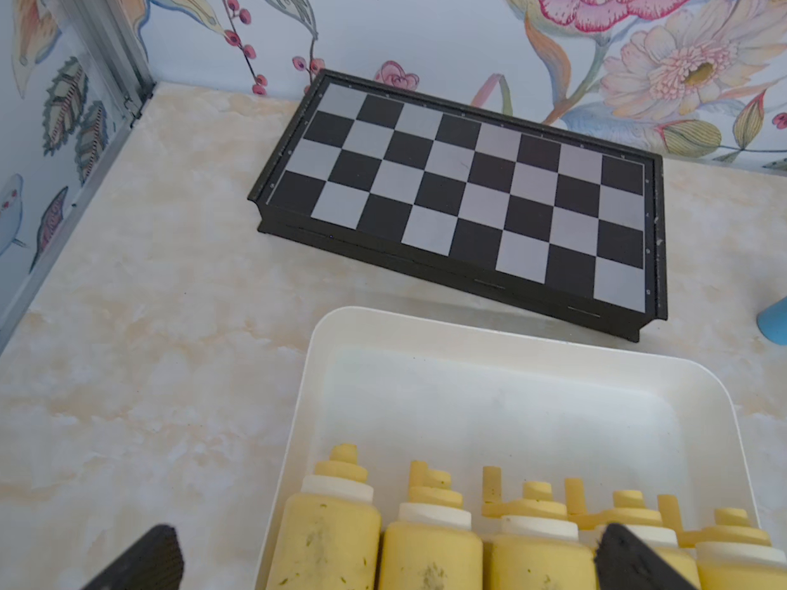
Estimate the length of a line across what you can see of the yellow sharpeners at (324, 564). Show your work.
Physical span ≈ 4.5 cm
Edge pixels: (272, 556), (376, 573)
Apparent span = √((376 - 272)² + (573 - 556)²) = 105 px
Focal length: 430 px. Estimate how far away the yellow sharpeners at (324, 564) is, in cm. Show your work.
Depth = focal length · physical span / apparent span = 430 · 4.5 / 105 = 18.4 cm
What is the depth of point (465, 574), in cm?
17.9
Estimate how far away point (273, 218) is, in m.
0.336
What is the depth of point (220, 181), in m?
0.380
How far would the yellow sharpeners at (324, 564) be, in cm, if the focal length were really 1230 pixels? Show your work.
Depth = focal length · physical span / apparent span = 1230 · 4.5 / 105 = 52.7 cm
